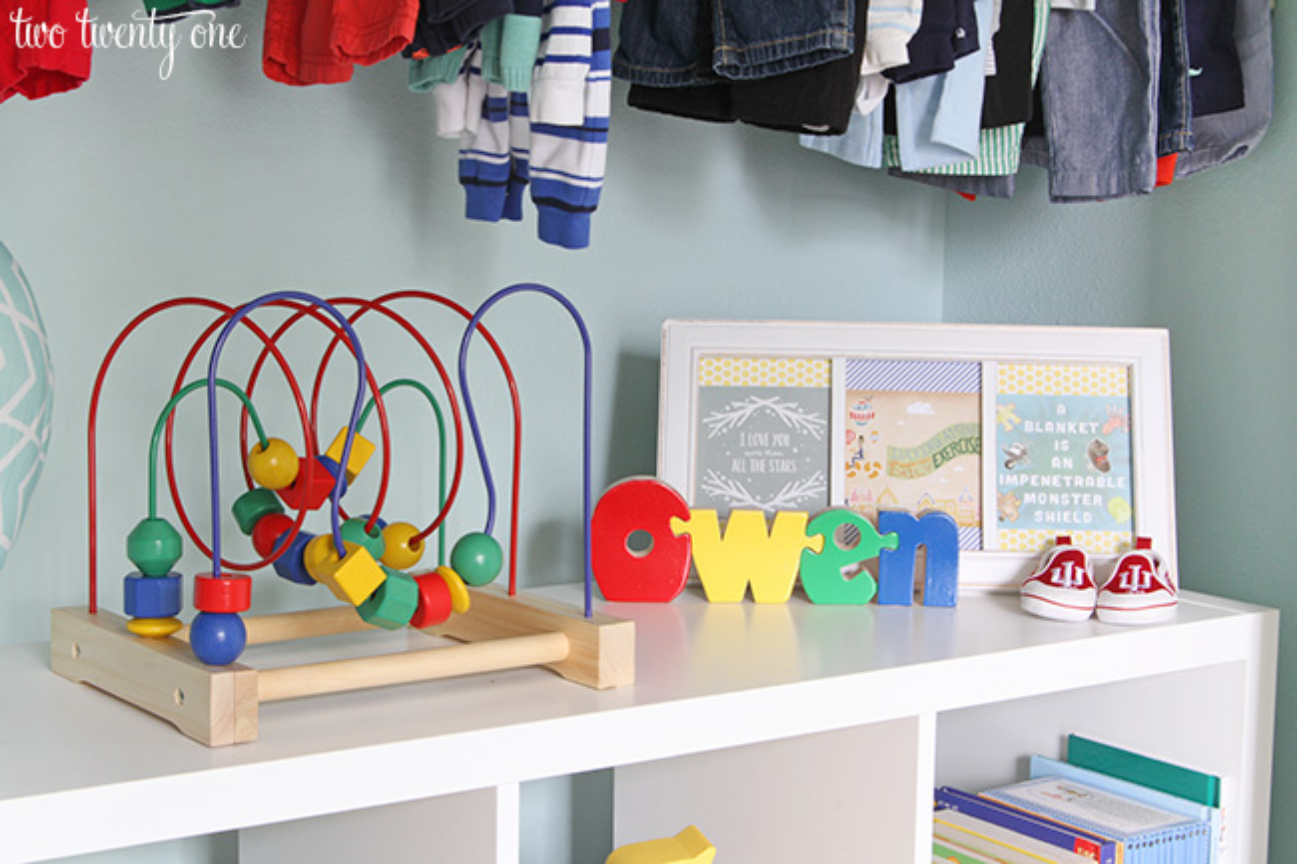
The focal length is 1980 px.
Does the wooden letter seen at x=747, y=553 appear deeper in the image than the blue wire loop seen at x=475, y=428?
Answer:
yes
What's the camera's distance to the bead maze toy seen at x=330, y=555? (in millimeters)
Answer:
I'd say 1478 mm.
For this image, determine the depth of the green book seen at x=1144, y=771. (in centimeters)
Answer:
Roughly 192.6 cm from the viewpoint.
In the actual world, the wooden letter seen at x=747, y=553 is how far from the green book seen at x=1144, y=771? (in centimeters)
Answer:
It comes to 44.5 cm.
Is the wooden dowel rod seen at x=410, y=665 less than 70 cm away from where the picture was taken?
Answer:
no
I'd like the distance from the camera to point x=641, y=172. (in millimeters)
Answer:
2119 mm, roughly.
